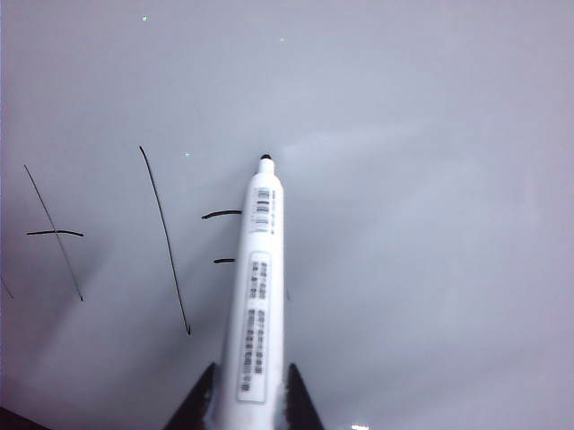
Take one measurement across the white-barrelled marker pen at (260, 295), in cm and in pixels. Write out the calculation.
Physical span ~ 1.3 cm
Endpoints: (234, 293), (284, 298)
Span in the image = sqrt((284 - 234)**2 + (298 - 293)**2) = 50 px
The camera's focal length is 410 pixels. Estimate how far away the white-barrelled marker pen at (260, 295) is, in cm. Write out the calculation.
Distance from the camera = focal length * physical span / span in the image = 410 * 1.3 / 50 = 10.7 cm
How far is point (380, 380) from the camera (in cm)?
21.6
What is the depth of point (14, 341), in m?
0.400
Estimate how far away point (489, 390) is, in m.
0.191
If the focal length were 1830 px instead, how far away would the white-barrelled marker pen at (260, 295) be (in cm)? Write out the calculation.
Distance from the camera = focal length * physical span / span in the image = 1830 * 1.3 / 50 = 47.6 cm
